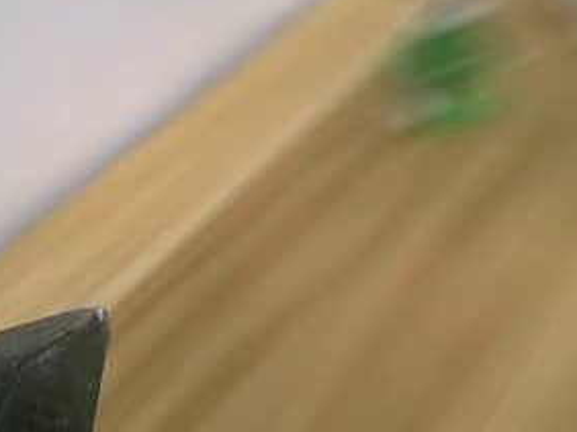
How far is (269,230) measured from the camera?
13.81 inches

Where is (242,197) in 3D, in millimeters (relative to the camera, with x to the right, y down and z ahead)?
(-21, -8, 365)

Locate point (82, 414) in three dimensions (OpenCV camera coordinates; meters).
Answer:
(-0.023, 0.022, 0.091)

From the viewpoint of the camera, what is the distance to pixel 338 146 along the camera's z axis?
1.255ft

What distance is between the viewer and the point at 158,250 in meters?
0.346

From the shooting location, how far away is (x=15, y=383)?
0.072m

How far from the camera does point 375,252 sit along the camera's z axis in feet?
1.110

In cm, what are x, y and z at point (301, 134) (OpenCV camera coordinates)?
(0.6, -3.9, 39.0)

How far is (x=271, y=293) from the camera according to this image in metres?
0.327

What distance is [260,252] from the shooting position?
1.125ft

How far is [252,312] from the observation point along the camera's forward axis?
0.321 m

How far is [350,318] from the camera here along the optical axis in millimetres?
316
